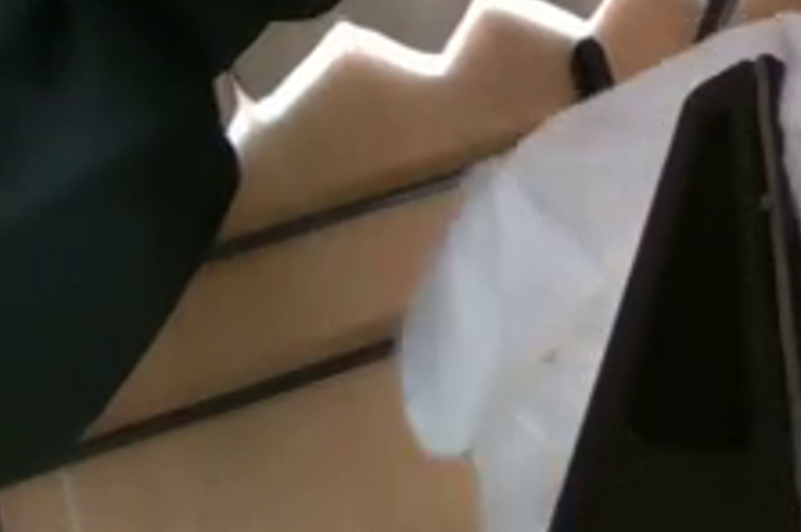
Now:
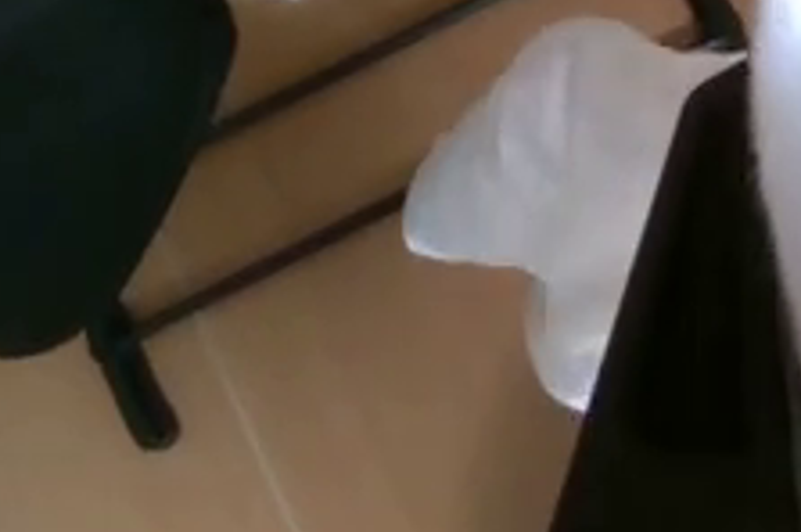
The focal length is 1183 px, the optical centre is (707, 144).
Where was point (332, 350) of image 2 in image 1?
[204, 527]
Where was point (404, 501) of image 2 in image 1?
out of view
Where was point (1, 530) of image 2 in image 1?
out of view
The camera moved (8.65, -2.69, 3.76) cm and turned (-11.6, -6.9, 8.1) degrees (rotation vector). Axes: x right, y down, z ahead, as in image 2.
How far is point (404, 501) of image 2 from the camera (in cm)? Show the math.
In image 1: out of view, so can't triangulate
Estimated depth ≈ 127.7 cm
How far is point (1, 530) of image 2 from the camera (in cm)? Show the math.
In image 1: out of view, so can't triangulate
Estimated depth ≈ 124.7 cm
